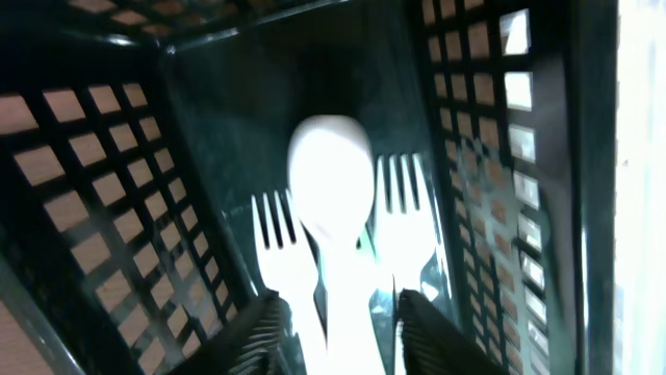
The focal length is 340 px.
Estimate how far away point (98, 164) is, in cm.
9.4
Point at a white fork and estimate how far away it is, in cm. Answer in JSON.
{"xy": [406, 234], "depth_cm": 15.3}
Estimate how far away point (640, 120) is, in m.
0.13
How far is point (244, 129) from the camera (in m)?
0.14
